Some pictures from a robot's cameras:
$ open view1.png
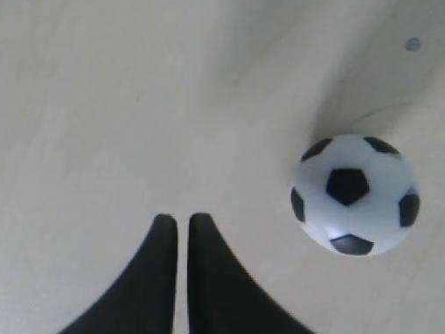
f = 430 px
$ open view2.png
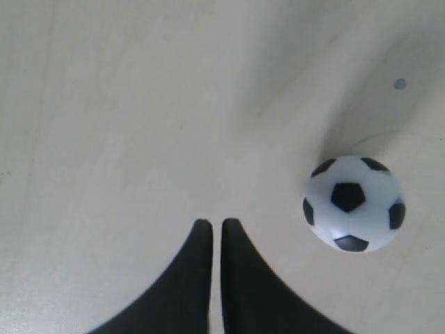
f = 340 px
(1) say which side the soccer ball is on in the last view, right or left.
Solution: right
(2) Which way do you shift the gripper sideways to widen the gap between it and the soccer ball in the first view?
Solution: left
